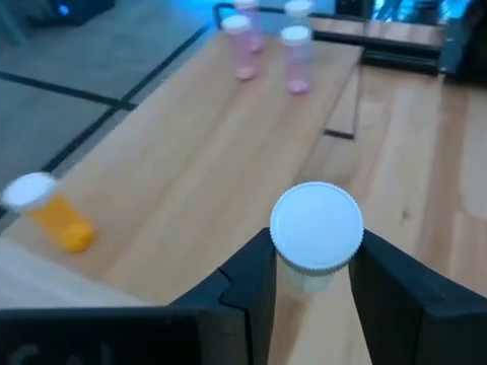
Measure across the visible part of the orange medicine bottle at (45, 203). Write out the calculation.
Actual size ≈ 6.4 cm
Endpoints: (14, 180), (93, 238)
Apparent size = √((93 - 14)² + (238 - 180)²) = 98 px
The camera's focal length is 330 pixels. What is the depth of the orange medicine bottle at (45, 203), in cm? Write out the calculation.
Distance from the camera = focal length × actual size / apparent size = 330 × 6.4 / 98 = 21.6 cm
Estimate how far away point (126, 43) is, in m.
2.60
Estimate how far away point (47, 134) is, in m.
1.93
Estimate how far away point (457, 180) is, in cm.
44.2
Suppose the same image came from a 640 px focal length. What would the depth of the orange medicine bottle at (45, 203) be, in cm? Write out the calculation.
Distance from the camera = focal length × actual size / apparent size = 640 × 6.4 / 98 = 41.8 cm
